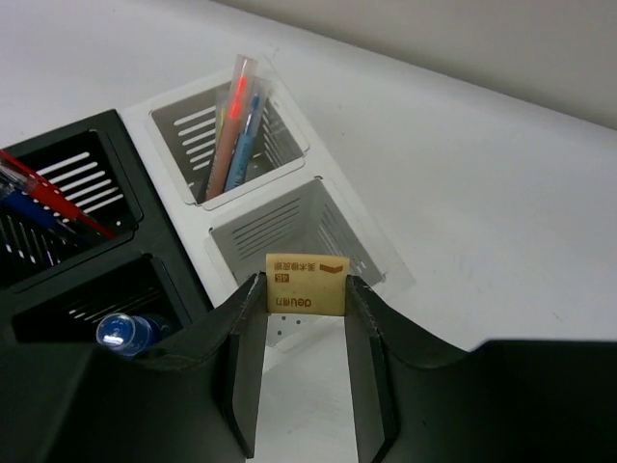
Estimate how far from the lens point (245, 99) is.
It's about 0.247 m away.
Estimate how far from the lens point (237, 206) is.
The depth is 0.225 m.
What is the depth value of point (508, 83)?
Close to 0.430 m.
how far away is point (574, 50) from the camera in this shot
It's 0.373 m away.
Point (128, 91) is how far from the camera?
0.399 m.
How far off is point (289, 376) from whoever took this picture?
About 0.316 m.
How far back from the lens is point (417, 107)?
0.421 m, roughly.
